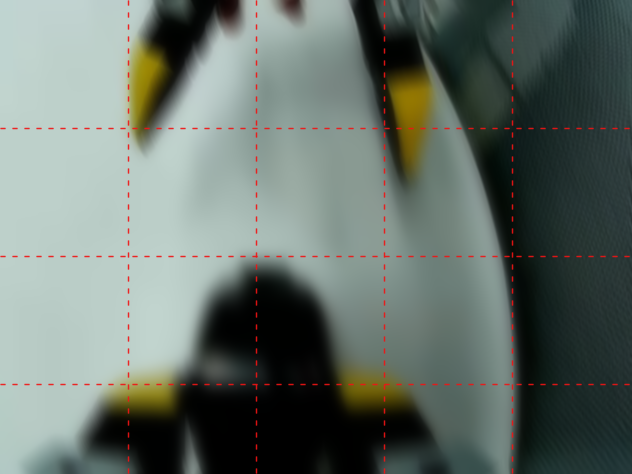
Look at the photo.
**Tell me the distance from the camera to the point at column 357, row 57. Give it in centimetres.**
It's 27 centimeters away.

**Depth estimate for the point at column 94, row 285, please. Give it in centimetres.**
It's 16 centimeters away.

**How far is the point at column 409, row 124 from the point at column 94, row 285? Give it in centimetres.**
Somewhere around 19 centimeters.

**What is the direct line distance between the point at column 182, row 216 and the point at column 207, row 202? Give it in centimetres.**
It's about 2 centimeters.

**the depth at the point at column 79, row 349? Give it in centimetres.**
Maybe 15 centimeters.

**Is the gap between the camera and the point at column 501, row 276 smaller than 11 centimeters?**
No

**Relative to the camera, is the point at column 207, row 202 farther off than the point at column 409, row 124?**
Yes

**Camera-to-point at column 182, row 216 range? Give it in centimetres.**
I'd say 19 centimeters.

